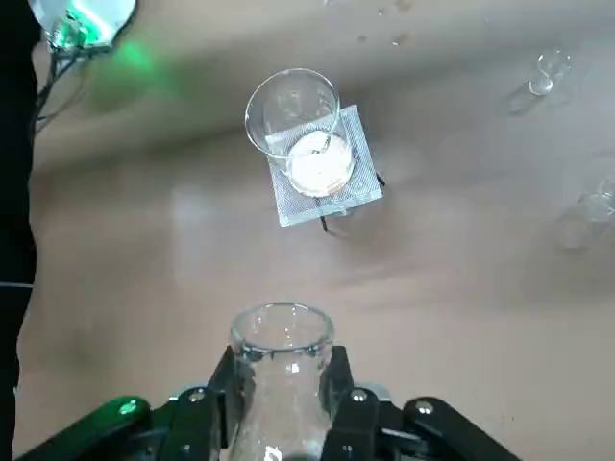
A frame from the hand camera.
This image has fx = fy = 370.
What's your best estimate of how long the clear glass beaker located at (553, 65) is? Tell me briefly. About 2.9 inches.
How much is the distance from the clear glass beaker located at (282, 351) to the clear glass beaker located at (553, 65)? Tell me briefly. It's about 23.9 inches.
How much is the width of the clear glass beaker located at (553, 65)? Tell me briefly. Somewhere near 1.6 inches.
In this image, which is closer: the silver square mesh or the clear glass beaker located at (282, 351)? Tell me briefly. The closer one is the clear glass beaker.
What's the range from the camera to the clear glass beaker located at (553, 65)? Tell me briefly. I'd estimate 20.9 inches.
